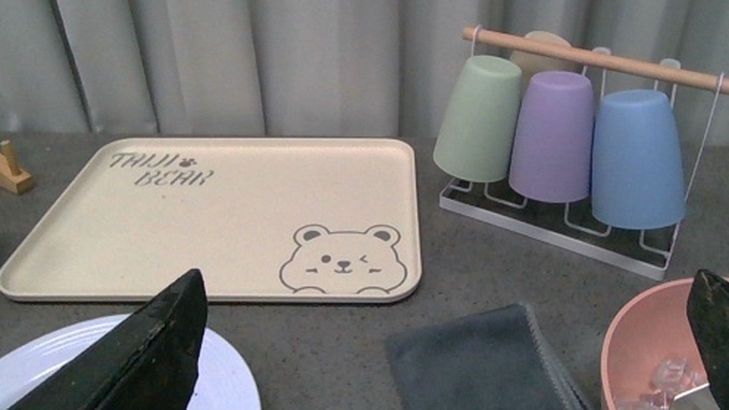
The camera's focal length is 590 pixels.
Which way and how far, horizontally and vertically, to line the fingers up with the grey cloth @ column 496, row 409 in millimeters?
Answer:
67 mm right / 290 mm down
How far forward of the tool tip is the grey cloth @ column 496, row 409, along the tool axis in millimeters?
Answer:
188 mm
